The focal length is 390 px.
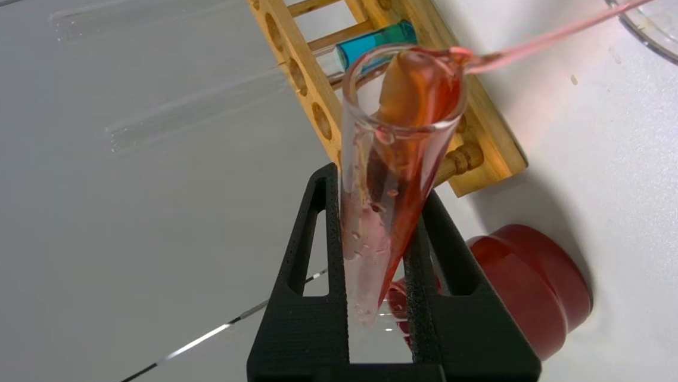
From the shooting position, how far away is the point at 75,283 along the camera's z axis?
36.9cm

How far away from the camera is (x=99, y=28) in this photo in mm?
409

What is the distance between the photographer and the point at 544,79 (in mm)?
175

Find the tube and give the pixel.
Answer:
(399,157)

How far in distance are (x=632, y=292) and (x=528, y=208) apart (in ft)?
0.210

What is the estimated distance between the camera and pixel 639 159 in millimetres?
152

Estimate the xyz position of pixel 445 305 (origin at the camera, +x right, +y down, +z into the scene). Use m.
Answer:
(0.022, 0.024, 0.079)

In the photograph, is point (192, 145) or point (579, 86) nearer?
point (579, 86)

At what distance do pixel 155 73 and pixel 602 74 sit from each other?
40.7 centimetres

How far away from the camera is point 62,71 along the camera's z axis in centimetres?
39.7

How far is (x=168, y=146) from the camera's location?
402 millimetres

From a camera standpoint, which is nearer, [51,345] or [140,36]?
[51,345]

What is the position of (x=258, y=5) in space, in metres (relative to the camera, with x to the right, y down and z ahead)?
(-0.046, -0.106, 0.219)

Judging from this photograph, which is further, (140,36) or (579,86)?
(140,36)

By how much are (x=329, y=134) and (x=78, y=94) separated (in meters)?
0.329

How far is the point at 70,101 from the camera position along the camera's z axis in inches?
15.51

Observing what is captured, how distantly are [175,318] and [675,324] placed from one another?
1.244 ft

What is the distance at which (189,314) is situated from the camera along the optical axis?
0.379 metres
